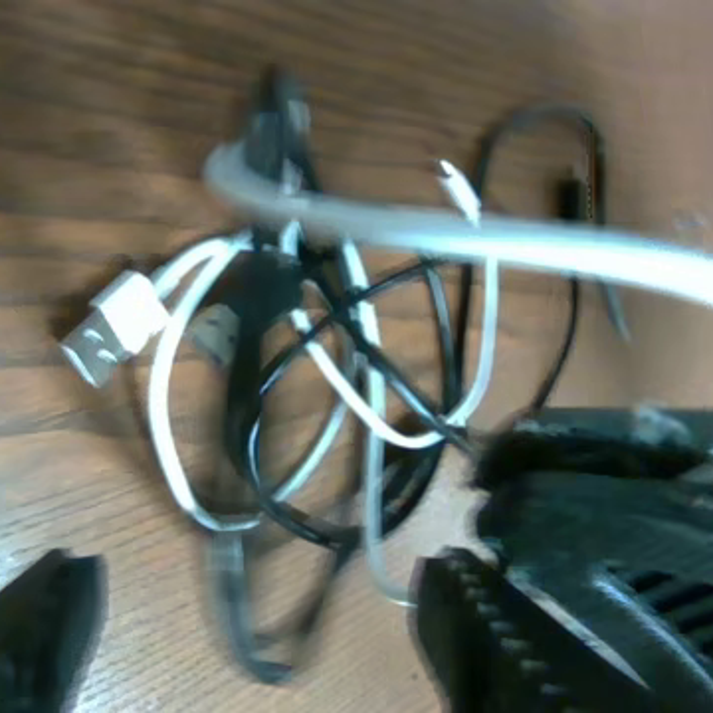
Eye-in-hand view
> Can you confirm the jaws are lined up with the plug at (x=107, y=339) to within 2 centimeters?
No
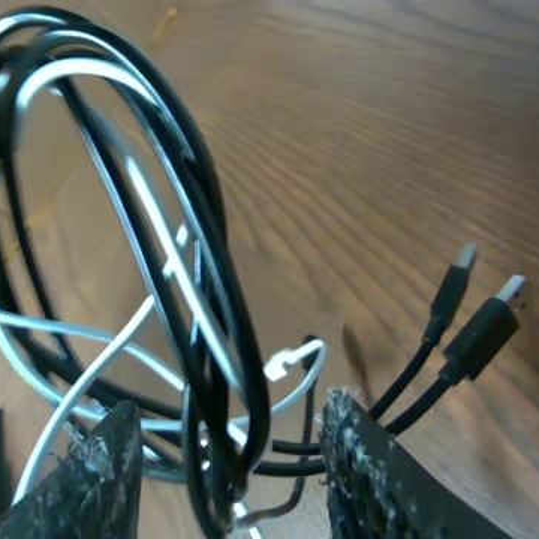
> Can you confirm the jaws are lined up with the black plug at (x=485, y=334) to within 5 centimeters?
No
